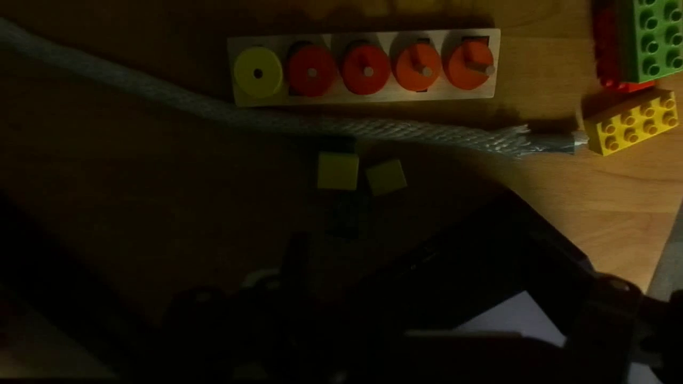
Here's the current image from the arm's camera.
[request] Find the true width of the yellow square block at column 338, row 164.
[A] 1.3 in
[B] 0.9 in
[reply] A
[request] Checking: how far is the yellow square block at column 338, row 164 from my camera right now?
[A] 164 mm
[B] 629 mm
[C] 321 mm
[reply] C
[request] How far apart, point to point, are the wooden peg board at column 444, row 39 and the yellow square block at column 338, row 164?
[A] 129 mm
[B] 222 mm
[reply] A
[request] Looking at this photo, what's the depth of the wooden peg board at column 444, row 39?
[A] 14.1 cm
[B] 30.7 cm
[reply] B
